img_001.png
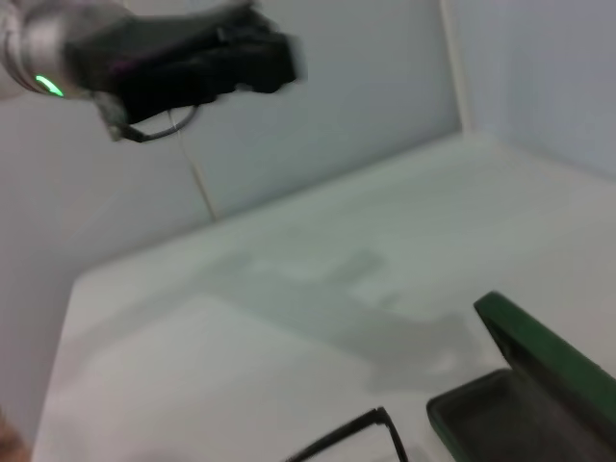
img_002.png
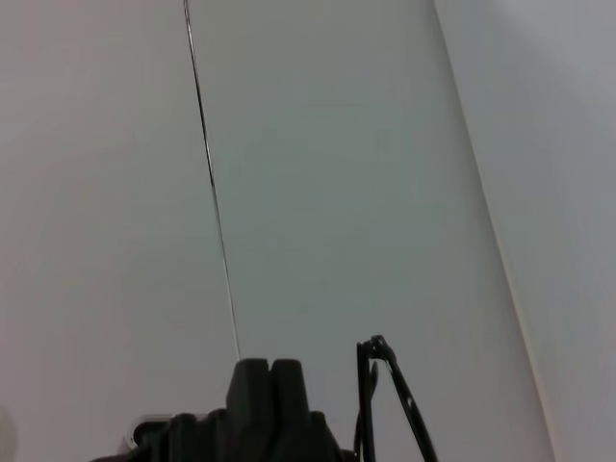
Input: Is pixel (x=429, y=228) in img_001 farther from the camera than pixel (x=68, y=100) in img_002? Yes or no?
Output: no
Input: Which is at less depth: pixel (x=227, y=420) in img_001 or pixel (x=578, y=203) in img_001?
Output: pixel (x=227, y=420) in img_001
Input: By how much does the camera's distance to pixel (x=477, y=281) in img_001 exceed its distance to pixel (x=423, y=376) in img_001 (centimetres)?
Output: 10
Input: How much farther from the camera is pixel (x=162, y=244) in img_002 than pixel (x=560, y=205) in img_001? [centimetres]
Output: 12
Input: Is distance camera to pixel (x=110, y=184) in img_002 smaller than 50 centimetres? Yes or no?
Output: no
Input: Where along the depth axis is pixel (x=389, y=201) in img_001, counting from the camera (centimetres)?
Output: 76
